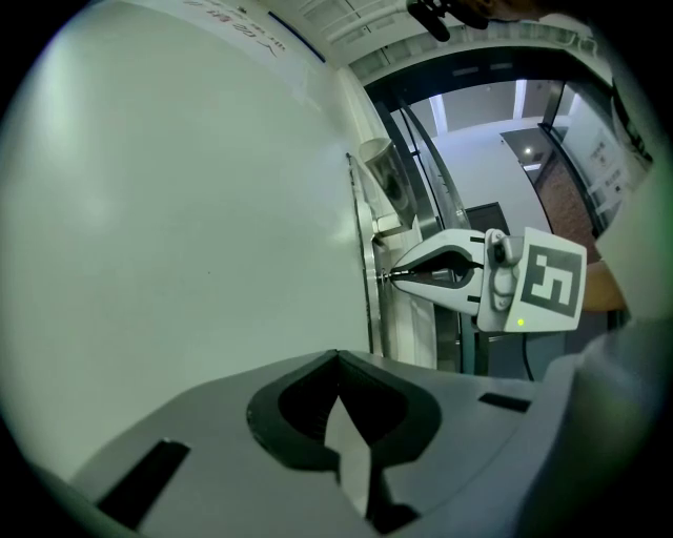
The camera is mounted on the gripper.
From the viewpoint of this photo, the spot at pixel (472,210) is 243.5 centimetres away.
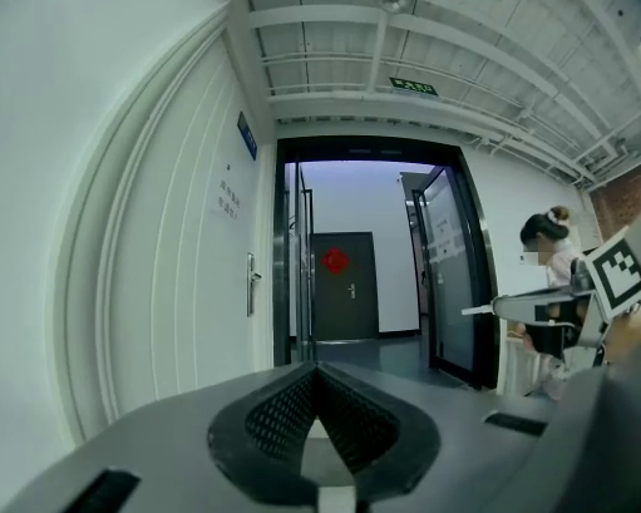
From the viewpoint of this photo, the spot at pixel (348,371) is 8.9 centimetres away.
